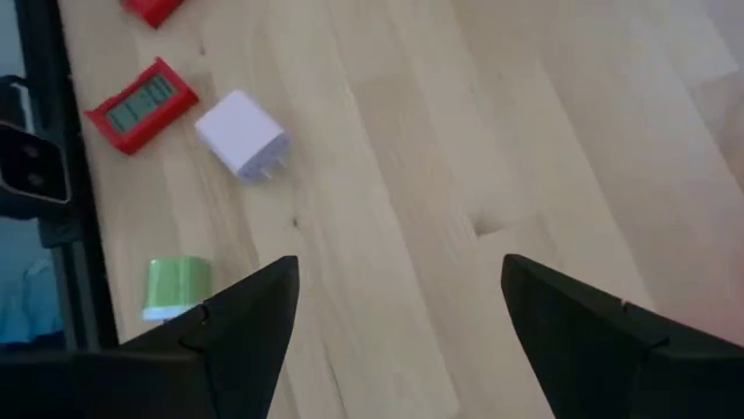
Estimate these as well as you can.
Measuring x from the photo's centre, increasing to the right, is the green block seen at <178, 286>'s horizontal error negative or positive?
(1) positive
(2) negative
Answer: 2
If this photo were flipped vertically, would the green block seen at <178, 286> appear on the right or left side of the gripper?
(1) right
(2) left
Answer: 2
